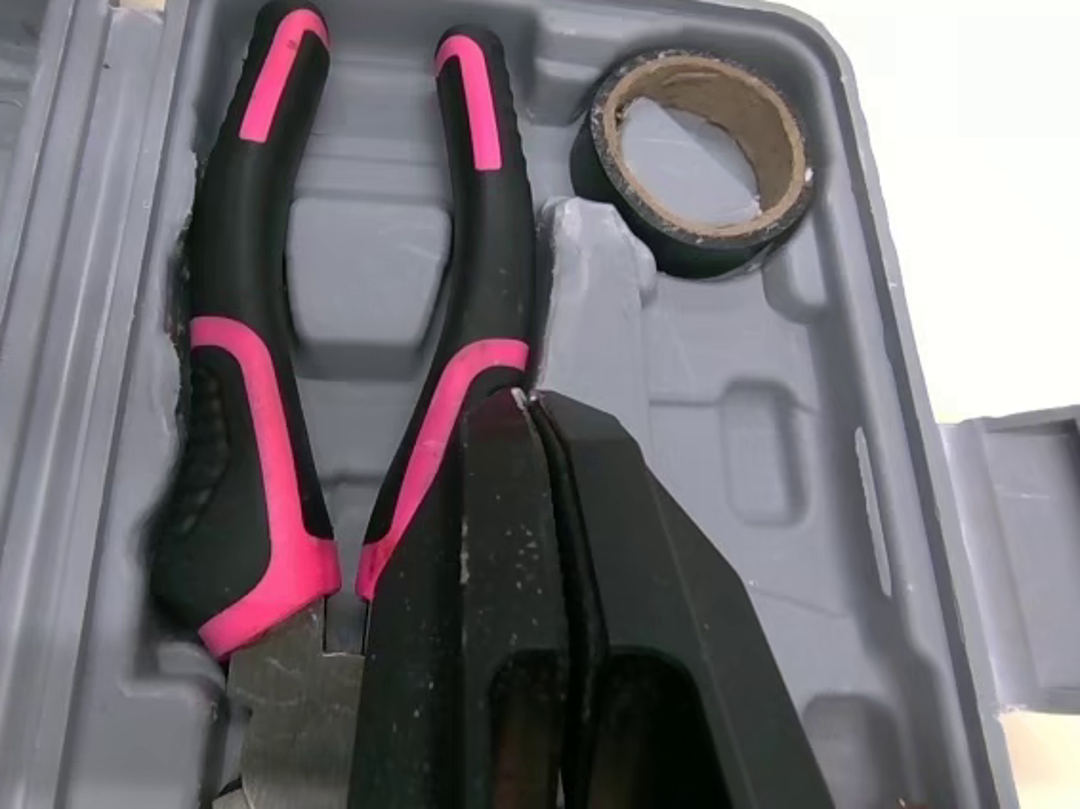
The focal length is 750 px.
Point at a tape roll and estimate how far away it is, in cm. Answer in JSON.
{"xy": [712, 88], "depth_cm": 13.6}
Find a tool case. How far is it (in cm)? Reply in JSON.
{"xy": [39, 117], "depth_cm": 10.4}
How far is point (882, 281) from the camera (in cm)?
11.9
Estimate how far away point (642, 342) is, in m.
0.113
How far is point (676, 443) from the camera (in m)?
0.117
